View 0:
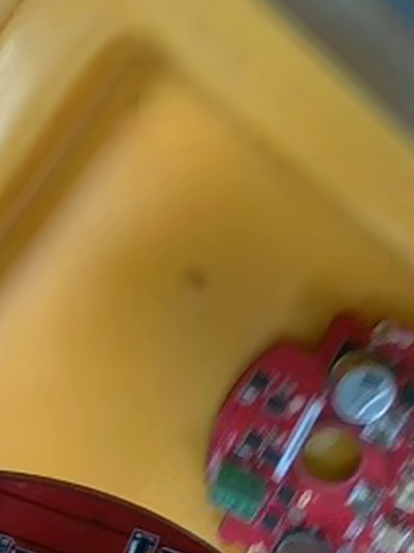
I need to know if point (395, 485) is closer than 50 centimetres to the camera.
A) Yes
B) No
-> A
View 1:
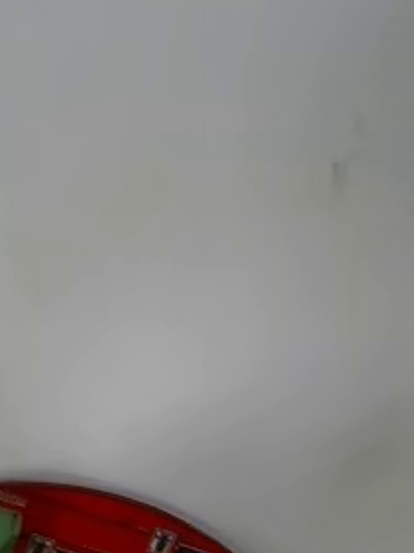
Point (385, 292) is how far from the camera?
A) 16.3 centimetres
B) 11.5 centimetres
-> B
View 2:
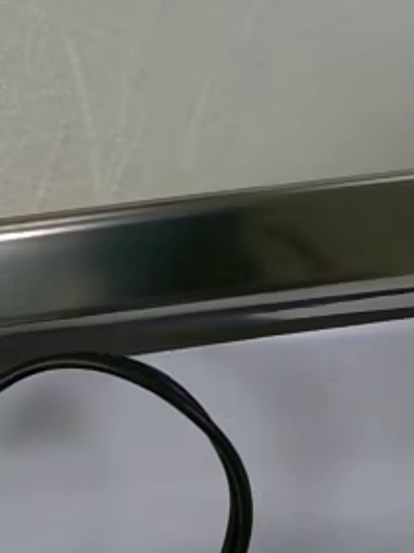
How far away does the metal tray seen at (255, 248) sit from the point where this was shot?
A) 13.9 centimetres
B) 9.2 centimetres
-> B
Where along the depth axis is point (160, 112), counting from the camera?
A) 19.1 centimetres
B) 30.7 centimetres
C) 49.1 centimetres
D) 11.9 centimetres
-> D
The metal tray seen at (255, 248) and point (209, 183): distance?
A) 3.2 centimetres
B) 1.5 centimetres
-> A
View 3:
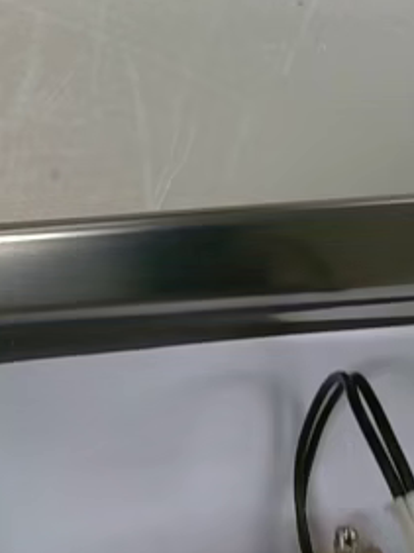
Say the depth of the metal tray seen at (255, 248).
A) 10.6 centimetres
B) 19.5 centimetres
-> A
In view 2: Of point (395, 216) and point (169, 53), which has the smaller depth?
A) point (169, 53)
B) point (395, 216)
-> B
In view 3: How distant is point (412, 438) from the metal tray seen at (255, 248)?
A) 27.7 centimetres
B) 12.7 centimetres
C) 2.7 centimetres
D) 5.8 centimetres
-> D
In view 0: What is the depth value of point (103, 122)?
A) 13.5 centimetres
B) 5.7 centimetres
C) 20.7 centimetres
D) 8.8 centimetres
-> C
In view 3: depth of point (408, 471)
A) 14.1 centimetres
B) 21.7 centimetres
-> A
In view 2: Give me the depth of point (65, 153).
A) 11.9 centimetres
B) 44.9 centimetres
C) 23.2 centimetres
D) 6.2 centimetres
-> A
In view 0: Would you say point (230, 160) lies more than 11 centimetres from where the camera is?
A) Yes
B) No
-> A
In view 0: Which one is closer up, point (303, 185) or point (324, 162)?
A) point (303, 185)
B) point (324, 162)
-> B
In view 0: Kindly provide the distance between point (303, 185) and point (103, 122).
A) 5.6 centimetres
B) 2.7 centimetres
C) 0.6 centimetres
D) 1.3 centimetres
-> A
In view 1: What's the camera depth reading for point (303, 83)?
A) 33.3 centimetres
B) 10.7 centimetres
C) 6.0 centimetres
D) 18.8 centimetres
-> B
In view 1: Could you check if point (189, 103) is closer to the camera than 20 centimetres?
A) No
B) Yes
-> B
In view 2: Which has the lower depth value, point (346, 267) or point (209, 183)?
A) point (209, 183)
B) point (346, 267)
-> B
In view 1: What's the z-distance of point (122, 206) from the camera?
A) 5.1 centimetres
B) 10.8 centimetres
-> B
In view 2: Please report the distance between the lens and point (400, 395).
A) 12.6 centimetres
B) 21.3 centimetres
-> A
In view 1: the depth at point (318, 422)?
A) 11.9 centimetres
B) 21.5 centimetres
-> A
